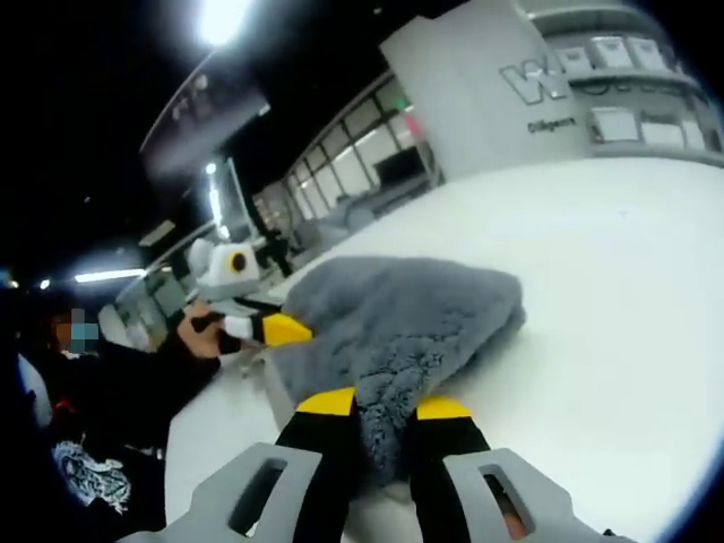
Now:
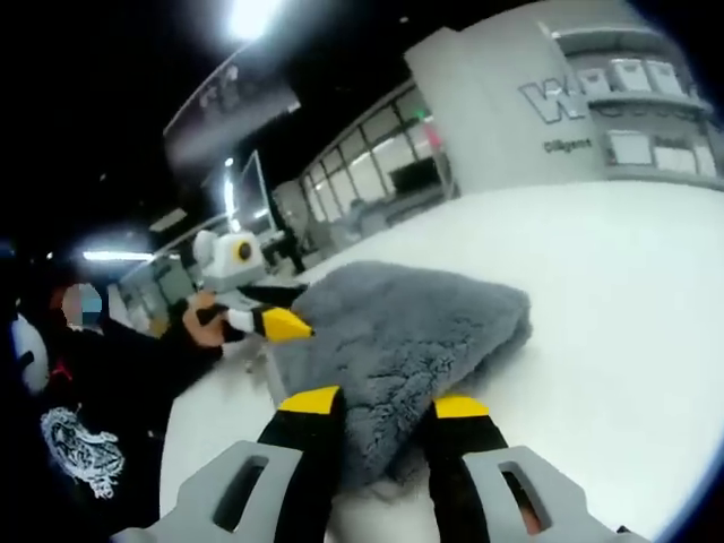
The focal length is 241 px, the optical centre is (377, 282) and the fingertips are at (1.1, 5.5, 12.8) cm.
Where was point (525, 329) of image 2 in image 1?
[519, 315]
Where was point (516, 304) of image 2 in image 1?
[508, 290]
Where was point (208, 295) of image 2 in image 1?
[203, 304]
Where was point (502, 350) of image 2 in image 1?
[496, 338]
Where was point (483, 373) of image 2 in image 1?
[477, 364]
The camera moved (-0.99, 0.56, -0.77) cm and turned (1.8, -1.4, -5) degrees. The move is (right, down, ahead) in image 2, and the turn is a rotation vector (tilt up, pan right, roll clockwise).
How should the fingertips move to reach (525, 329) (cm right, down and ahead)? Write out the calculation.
Same point in image 1: (519, 315)
Lens distortion: too large to triangulate
Depth ≈ 14.0 cm
Right of the camera ≈ 10.1 cm
Down from the camera ≈ 3.2 cm
Offset = (right, down, depth) - fingertips = (10.1, 3.2, 14.0) - (1.1, 5.5, 12.8) = (9.0, -2.3, 1.2) cm
Between the fingers? no
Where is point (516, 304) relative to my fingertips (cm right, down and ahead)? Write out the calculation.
Same point in image 1: (508, 290)
Lens distortion: too large to triangulate
Depth ≈ 13.3 cm
Right of the camera ≈ 8.7 cm
Down from the camera ≈ 1.4 cm
Offset = (right, down, depth) - fingertips = (8.7, 1.4, 13.3) - (1.1, 5.5, 12.8) = (7.6, -4.1, 0.5) cm
Between the fingers? no
